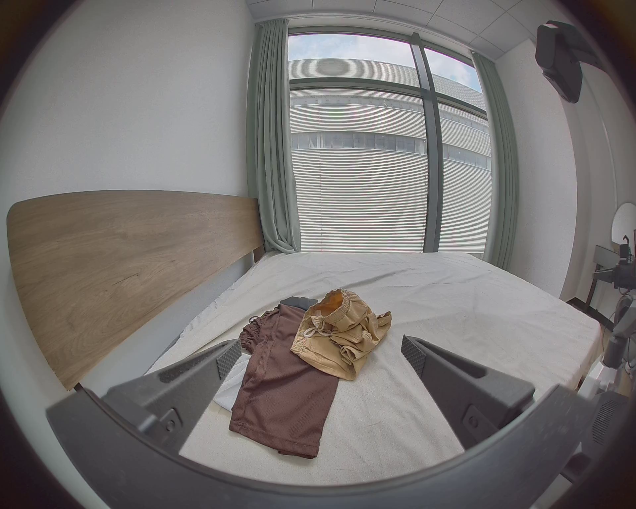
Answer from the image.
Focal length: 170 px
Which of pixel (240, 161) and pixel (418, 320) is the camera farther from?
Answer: pixel (240, 161)
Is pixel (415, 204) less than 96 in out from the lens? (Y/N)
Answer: Y
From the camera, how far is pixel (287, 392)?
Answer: 12.0 in
